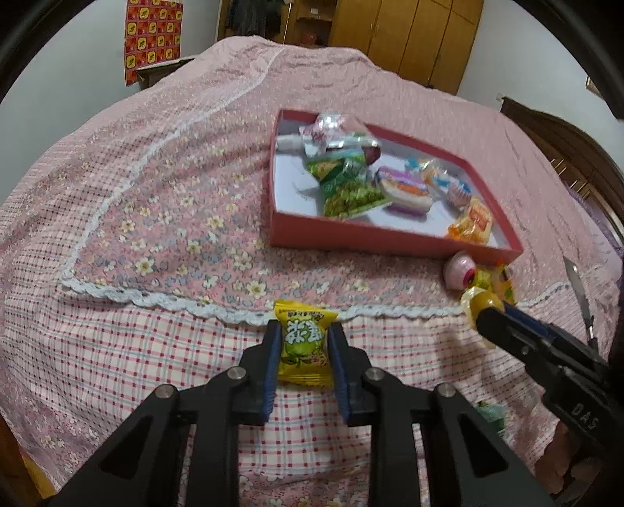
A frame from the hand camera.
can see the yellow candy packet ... yes
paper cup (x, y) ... can't see any paper cup
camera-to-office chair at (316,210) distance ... can't see any office chair
